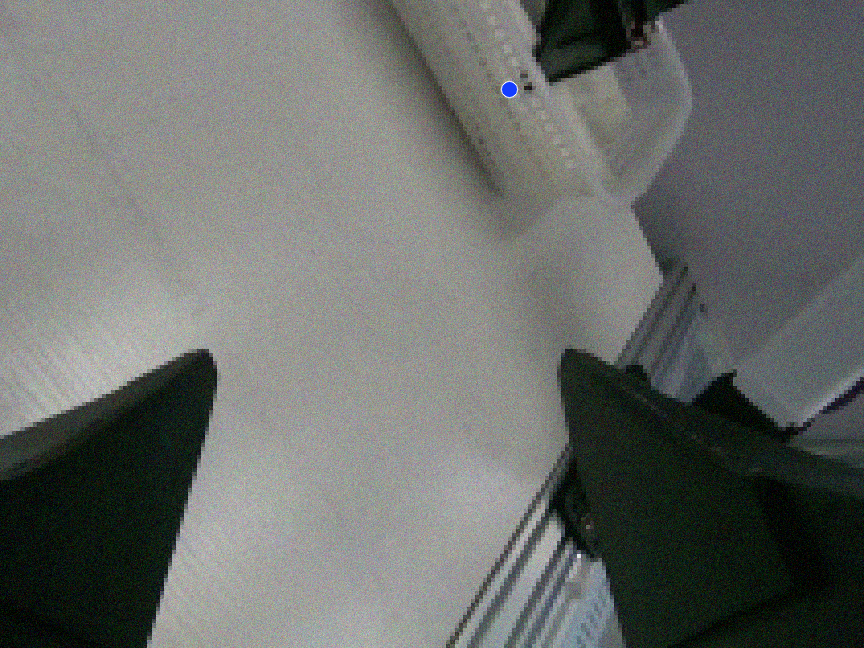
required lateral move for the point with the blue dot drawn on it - right
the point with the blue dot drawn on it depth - 17 inches
